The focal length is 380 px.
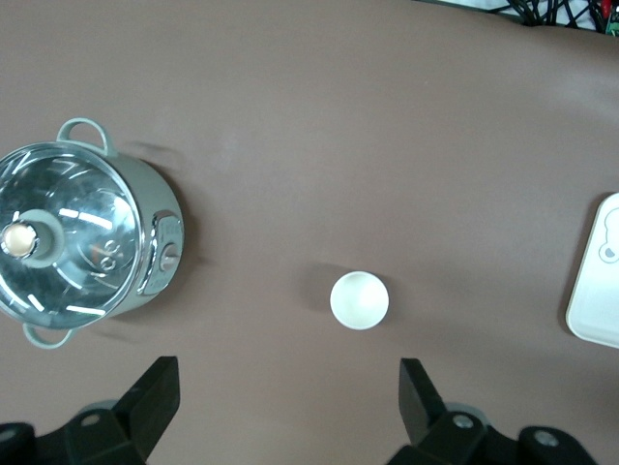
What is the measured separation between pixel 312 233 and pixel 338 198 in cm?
6.8

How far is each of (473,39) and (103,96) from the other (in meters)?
0.58

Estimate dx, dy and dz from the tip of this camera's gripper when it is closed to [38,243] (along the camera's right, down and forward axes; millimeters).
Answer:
(-306, -54, 265)

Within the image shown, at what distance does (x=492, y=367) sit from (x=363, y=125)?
418 millimetres

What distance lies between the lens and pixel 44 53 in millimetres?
603

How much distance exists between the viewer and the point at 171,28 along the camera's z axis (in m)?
0.58

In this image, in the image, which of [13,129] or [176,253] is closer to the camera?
[176,253]

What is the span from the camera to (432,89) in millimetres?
556

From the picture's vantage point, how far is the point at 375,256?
575 mm

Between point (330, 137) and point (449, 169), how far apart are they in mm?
185

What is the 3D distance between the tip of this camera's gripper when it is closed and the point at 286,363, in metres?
0.46

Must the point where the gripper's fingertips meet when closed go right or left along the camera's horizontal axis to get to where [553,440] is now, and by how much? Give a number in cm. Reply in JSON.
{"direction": "right", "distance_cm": 7.2}

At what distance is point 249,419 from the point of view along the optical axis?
1.990 feet

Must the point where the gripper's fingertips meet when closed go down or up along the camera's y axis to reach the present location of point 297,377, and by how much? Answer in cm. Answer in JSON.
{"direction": "down", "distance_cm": 16.1}

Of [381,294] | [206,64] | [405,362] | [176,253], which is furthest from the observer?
[206,64]

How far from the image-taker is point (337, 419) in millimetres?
594

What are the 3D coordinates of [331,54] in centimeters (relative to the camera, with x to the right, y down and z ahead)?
(2.8, -27.6, 56.6)

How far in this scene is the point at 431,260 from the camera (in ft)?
1.86

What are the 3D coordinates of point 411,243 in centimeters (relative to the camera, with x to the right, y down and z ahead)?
(15.0, 1.1, 57.0)

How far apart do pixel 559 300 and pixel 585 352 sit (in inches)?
3.40

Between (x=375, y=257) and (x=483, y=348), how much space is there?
0.21m

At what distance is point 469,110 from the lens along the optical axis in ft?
1.81

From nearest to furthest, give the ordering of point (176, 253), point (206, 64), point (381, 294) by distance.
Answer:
point (381, 294) → point (176, 253) → point (206, 64)

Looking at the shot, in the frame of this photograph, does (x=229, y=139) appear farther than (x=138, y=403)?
Yes

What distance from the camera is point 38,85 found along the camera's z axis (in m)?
0.61

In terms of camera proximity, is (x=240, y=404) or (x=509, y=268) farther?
(x=240, y=404)

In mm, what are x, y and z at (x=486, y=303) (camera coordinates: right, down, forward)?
(264, 101, 565)
